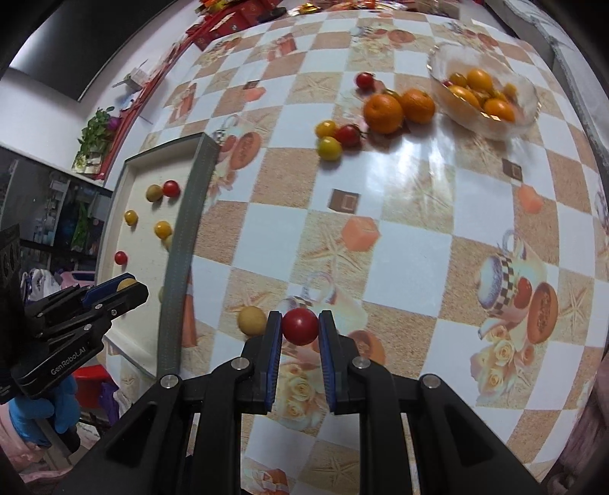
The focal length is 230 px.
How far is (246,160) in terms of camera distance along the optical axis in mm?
240

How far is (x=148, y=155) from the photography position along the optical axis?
281 millimetres

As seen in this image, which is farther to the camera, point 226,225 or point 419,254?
point 226,225

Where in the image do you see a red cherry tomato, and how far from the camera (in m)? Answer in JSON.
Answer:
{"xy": [300, 326], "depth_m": 0.115}

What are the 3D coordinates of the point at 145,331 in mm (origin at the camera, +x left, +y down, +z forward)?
(206, 96, 255)

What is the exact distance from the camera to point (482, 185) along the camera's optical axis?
5.93 inches

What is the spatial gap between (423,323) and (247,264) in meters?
0.162

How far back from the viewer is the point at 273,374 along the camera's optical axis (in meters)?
0.074

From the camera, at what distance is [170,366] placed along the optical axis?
0.216m

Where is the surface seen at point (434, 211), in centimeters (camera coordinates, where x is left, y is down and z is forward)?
(-11.1, -4.0, 16.5)

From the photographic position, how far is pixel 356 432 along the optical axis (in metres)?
0.155

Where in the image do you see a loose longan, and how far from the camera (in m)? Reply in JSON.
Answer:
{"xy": [252, 321], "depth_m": 0.183}

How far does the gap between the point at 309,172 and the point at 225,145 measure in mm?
128

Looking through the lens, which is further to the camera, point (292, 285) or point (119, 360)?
point (119, 360)

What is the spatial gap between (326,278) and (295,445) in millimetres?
163

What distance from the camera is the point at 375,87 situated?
201mm

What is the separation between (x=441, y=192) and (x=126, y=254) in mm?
411

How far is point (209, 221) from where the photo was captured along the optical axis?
24.4 cm

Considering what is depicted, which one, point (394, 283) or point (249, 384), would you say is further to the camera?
point (394, 283)
